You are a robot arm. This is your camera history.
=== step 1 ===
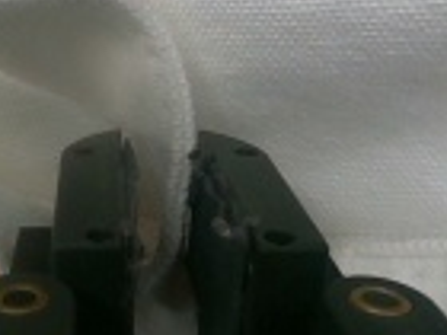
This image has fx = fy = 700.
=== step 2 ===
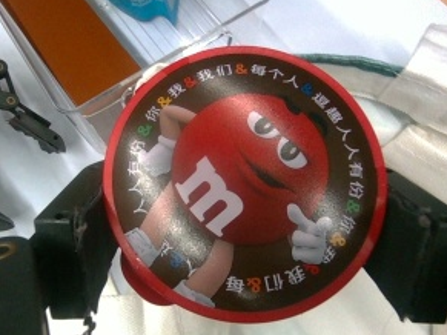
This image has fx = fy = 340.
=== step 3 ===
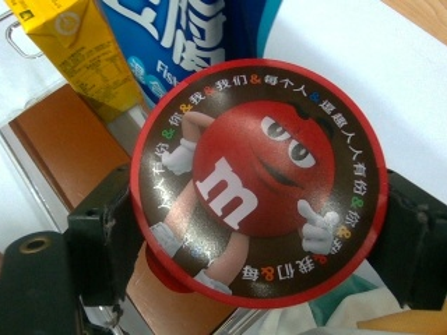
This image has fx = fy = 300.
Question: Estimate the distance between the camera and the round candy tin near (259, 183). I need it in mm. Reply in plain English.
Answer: Its depth is about 80 millimetres.

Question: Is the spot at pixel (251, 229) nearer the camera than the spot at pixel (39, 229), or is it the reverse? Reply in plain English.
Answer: The spot at pixel (251, 229), by the look of it.

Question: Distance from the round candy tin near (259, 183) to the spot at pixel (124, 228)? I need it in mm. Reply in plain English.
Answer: Looks like 37 millimetres.

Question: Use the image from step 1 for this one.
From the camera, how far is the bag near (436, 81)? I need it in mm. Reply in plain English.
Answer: The depth is 110 millimetres.

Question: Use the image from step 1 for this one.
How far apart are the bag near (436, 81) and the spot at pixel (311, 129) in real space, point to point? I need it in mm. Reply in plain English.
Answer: 22 millimetres

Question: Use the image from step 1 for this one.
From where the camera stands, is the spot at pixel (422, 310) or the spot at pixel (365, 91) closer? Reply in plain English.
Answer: The spot at pixel (422, 310) is nearer.

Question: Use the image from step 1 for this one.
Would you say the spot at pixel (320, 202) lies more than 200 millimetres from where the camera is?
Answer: No.

